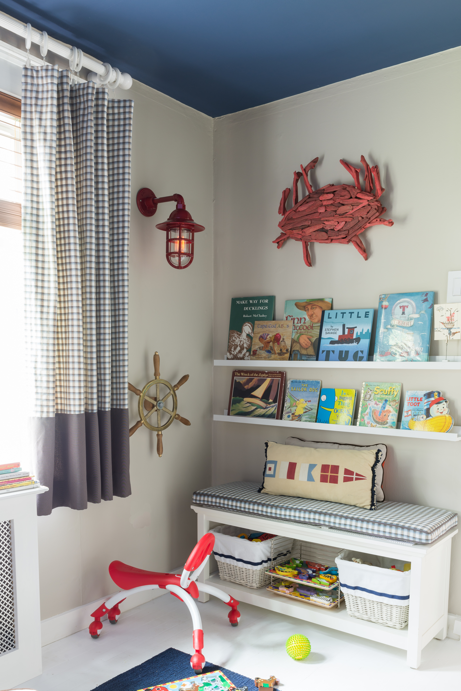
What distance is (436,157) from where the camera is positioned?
2412 mm

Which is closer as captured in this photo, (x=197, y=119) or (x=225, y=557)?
(x=225, y=557)

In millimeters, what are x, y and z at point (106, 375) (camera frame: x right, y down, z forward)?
(-518, 123, 2264)

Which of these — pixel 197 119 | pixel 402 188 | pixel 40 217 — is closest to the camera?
pixel 40 217

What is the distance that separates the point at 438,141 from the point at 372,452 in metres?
1.41

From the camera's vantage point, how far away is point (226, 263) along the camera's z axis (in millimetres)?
3125

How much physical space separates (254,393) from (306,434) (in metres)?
0.36

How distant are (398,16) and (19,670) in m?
2.79

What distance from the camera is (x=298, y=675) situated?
2.01m

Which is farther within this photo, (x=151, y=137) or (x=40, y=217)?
(x=151, y=137)

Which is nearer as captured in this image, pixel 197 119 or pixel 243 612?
pixel 243 612

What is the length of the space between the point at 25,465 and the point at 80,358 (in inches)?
21.2

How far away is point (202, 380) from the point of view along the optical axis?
10.1 feet

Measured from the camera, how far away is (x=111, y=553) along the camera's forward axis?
2.57 meters

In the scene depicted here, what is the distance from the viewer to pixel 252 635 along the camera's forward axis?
2309 mm

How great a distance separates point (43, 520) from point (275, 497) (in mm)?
1028

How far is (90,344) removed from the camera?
2.23 meters

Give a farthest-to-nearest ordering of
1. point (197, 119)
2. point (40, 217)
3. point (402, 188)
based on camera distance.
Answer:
point (197, 119), point (402, 188), point (40, 217)

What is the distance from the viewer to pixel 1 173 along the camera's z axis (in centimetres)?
216

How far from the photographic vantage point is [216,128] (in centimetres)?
317

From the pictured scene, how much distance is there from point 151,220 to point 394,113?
4.18 ft

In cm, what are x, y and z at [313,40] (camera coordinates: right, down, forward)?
(35, -130, 231)

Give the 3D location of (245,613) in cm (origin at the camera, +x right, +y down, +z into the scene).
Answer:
(7, 125, 253)
